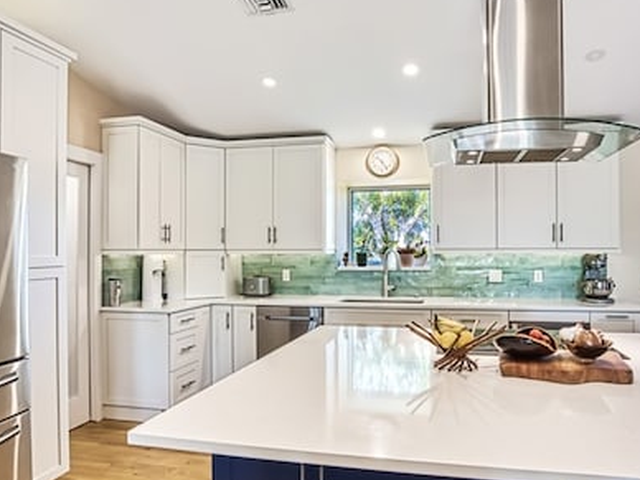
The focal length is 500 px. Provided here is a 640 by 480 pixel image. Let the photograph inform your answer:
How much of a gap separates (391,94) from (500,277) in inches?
72.6

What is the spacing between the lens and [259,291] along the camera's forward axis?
4772 millimetres

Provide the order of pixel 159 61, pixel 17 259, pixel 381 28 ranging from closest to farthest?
pixel 17 259
pixel 381 28
pixel 159 61

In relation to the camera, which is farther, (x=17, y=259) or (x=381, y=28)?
(x=381, y=28)

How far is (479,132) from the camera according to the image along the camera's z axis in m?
1.76

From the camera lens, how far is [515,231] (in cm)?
396

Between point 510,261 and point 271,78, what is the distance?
8.21ft

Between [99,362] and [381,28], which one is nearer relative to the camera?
[381,28]

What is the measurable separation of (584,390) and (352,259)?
331 cm

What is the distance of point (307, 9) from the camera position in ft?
9.81

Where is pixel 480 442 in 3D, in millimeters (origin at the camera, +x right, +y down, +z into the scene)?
(379, 475, 1119)

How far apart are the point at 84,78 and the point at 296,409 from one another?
3.55 metres

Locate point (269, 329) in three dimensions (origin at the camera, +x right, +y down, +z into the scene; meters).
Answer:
(-0.41, 0.77, 4.33)

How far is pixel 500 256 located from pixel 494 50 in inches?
99.2

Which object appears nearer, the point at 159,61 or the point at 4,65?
the point at 4,65

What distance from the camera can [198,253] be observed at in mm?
4573

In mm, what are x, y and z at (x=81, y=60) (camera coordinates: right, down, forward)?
(-1690, -1293, 3829)

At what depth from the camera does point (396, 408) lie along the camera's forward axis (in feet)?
4.54

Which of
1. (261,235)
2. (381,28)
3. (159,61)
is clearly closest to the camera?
(381,28)

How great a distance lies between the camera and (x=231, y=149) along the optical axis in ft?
15.4

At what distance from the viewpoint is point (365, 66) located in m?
3.49

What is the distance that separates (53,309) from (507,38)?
8.51 feet

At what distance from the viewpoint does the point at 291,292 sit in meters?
4.88
